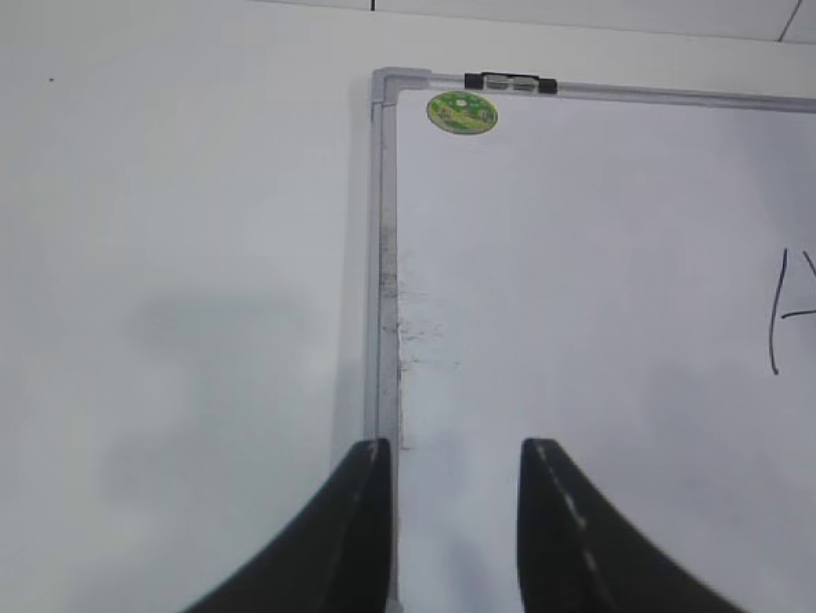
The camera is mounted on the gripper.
Prompt: How far is the round green sticker from where the fingertips are? Report lengths in millimeters.
Response: 411 millimeters

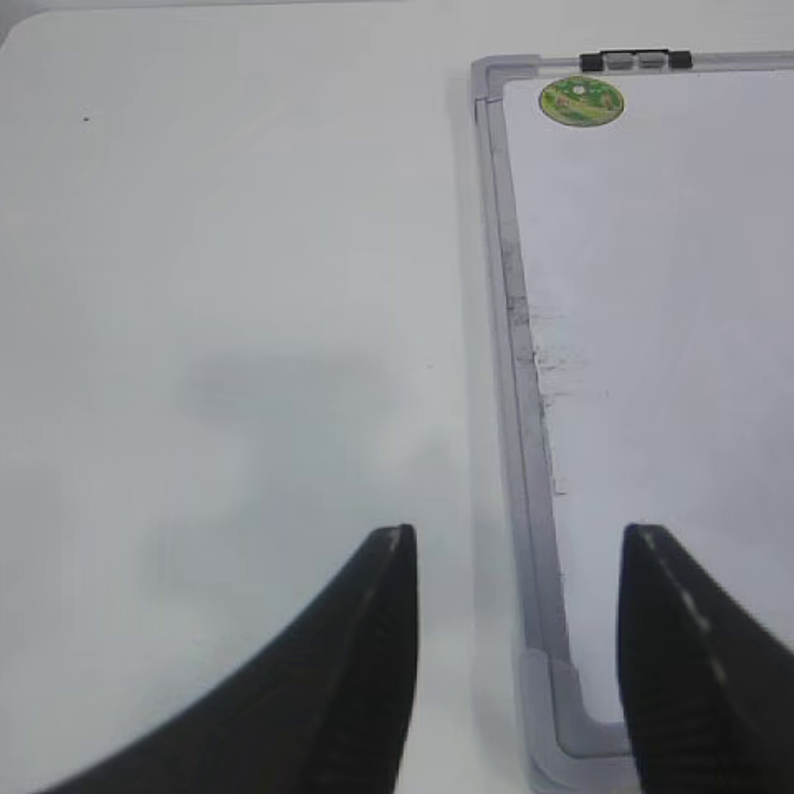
Prompt: How far is the round green sticker from where the fingertips are? Report lengths in millimeters.
Response: 423 millimeters

